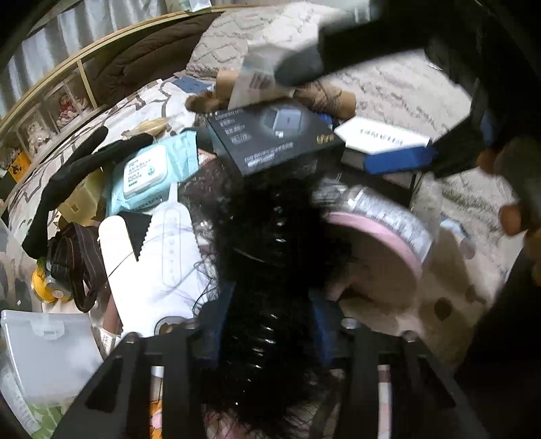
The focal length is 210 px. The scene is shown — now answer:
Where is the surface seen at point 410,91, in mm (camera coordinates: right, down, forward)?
(232, -229, 219)

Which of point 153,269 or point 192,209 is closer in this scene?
point 153,269

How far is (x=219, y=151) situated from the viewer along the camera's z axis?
189 mm

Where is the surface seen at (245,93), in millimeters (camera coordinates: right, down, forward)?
(-23, -141, 176)

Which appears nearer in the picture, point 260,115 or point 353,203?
point 353,203

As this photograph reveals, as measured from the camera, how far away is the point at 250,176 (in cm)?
14.6

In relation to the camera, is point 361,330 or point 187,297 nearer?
point 361,330

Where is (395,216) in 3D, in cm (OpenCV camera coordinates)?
(9.6, -1.2, 13.6)

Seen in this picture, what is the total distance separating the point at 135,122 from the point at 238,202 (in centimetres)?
45.9

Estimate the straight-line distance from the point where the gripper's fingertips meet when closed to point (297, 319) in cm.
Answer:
3.4

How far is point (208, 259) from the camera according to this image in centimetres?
18.1

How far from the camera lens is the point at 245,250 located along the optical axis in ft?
0.382

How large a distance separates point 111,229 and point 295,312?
0.193 metres

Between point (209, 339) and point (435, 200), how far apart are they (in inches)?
10.36

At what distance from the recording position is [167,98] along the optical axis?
415mm

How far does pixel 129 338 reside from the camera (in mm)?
61

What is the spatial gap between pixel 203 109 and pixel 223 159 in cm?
15.2

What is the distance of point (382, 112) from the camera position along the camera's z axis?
241 millimetres

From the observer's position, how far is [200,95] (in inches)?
10.77

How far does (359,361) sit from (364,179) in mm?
185

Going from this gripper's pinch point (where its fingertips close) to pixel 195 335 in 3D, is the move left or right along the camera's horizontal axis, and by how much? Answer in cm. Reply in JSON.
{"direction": "left", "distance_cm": 2.7}

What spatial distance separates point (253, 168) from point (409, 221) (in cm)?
12.6

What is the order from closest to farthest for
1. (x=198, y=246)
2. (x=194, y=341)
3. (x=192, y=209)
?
1. (x=194, y=341)
2. (x=198, y=246)
3. (x=192, y=209)

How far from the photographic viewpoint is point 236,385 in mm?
87

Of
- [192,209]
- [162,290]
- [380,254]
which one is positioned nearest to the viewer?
[380,254]

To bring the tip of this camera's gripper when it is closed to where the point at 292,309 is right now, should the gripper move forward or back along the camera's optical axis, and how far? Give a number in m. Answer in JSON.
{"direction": "back", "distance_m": 0.024}

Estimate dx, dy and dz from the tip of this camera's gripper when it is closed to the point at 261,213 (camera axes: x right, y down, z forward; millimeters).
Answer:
(-4, -47, 4)
